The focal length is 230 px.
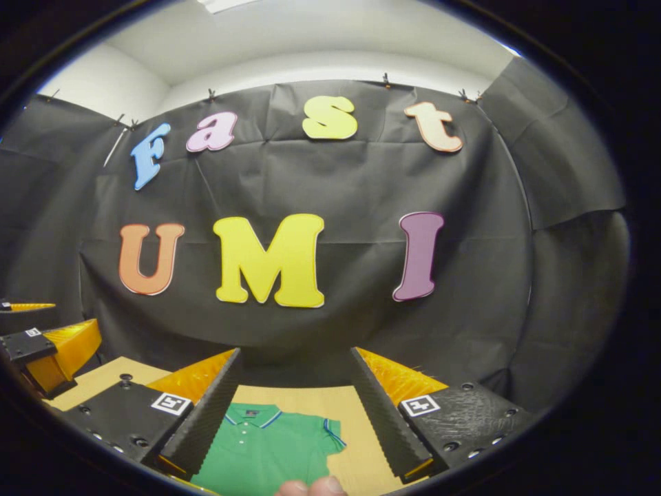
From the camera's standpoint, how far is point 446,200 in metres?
0.665

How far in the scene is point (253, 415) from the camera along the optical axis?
0.407 metres

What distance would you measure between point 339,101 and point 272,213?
60.6 centimetres

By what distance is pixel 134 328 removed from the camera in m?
0.549

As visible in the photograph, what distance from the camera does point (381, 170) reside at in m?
0.687

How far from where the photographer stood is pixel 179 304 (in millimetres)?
588

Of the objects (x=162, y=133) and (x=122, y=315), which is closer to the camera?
(x=122, y=315)

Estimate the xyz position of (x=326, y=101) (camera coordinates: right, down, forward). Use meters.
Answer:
(0.011, -0.672, 0.709)

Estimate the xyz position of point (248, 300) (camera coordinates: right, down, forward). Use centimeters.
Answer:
(-24.9, 18.5, 62.6)

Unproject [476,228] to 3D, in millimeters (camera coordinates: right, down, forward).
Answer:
(533, -82, 665)

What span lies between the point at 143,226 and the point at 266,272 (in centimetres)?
52.9

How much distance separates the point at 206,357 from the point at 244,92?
4.095 feet

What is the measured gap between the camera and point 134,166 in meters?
0.616

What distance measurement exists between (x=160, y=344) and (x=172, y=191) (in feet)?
2.170

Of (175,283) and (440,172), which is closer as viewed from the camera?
(175,283)

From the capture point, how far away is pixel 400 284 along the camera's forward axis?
0.642 m

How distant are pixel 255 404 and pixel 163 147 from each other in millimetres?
1156

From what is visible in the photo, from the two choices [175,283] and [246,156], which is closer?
[175,283]

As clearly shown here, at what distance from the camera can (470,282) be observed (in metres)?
0.648

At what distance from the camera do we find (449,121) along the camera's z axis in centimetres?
68.1

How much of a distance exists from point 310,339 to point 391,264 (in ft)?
1.170
